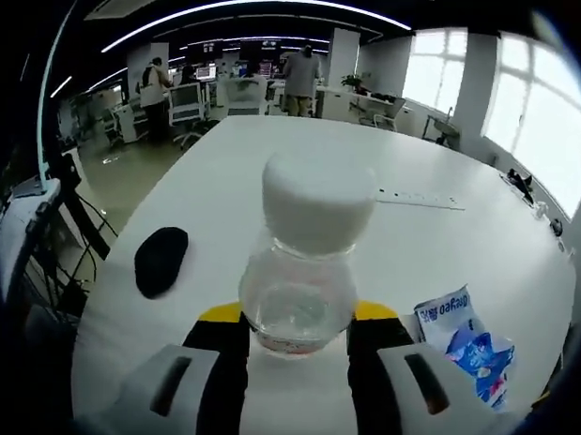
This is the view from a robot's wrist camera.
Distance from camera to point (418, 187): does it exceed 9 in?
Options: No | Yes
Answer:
Yes
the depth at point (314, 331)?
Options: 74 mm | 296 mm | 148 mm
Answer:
74 mm
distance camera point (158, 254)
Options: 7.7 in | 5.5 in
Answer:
7.7 in
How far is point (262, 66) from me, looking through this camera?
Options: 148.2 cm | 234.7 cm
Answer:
234.7 cm
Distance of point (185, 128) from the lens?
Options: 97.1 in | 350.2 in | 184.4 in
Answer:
97.1 in
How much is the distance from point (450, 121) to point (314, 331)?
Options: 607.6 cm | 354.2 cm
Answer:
354.2 cm
